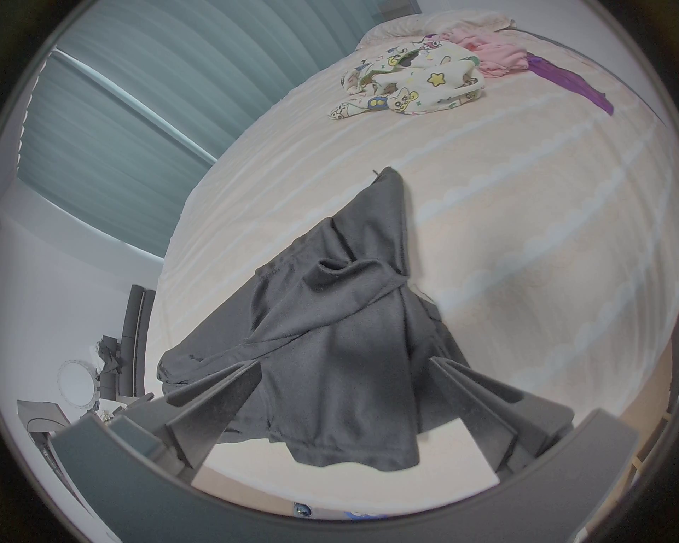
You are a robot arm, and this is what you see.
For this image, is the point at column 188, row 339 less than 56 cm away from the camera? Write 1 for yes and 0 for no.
1

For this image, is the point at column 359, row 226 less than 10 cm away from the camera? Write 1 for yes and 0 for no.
0

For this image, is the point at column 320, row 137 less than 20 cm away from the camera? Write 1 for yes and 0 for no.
0

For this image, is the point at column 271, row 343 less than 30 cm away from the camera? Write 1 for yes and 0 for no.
1

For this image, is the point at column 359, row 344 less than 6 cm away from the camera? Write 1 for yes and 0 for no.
0

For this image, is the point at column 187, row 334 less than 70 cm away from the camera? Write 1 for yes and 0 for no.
1

